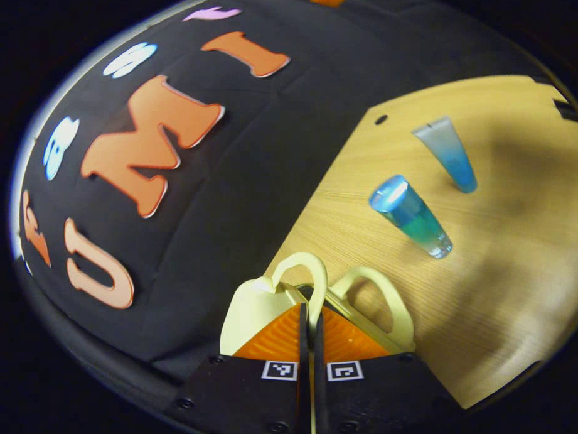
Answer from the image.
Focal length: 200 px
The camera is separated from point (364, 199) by 451 millimetres.
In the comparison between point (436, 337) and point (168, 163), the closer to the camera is point (436, 337).
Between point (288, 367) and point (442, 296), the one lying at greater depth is point (442, 296).
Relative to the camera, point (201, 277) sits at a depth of 627 millimetres.
